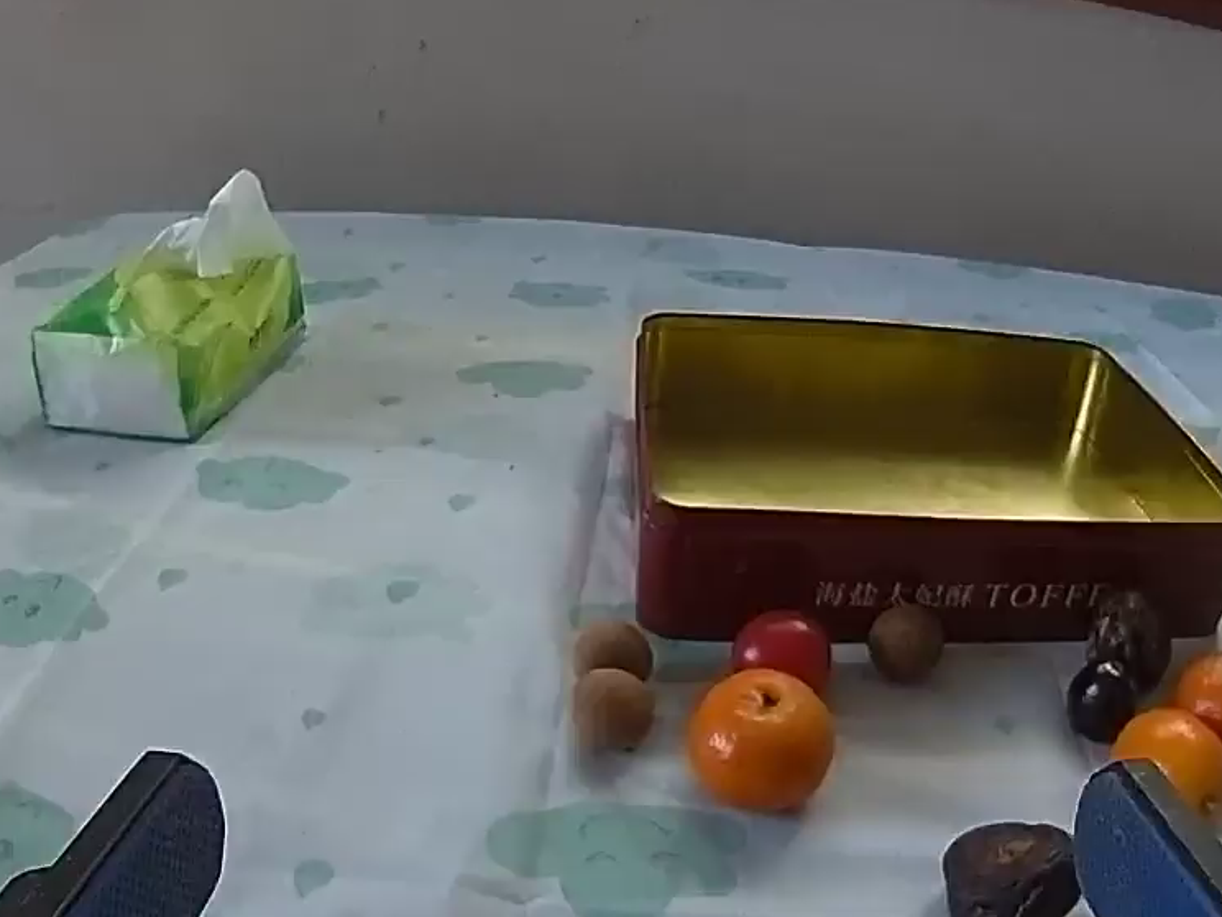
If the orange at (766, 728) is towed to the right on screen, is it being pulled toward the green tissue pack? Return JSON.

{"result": "no"}

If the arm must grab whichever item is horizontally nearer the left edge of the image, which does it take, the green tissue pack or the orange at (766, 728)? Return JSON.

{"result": "the green tissue pack"}

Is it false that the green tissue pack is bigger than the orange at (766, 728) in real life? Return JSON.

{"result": "no"}

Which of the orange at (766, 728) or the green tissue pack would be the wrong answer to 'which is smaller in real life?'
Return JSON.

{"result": "the green tissue pack"}

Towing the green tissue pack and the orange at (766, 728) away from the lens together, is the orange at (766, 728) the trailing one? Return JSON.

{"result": "yes"}

